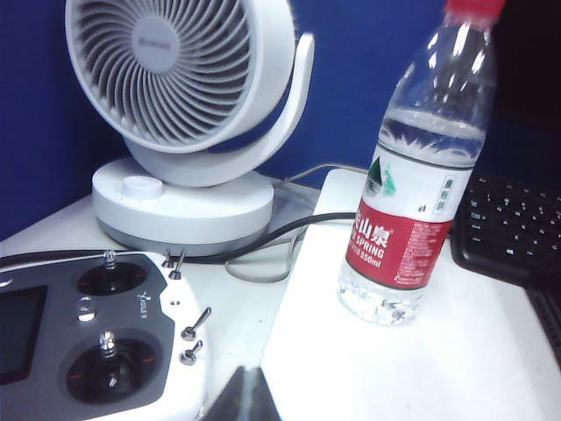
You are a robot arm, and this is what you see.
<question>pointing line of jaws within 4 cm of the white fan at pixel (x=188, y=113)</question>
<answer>No.</answer>
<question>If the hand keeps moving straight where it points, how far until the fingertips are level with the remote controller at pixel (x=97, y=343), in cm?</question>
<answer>10.2</answer>
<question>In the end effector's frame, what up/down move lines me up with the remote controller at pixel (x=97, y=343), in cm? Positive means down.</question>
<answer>10.2</answer>
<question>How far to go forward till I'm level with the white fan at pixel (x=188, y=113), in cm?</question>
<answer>29.8</answer>
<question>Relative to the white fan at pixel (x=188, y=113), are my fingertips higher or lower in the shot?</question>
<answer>Lower.</answer>
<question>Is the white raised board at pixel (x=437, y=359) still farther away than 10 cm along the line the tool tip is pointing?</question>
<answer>Yes.</answer>
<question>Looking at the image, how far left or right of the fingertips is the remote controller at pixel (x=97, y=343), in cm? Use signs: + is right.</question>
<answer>-10.3</answer>
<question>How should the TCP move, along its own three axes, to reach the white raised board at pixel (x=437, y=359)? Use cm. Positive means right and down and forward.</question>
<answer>(11.0, 14.1, 12.7)</answer>
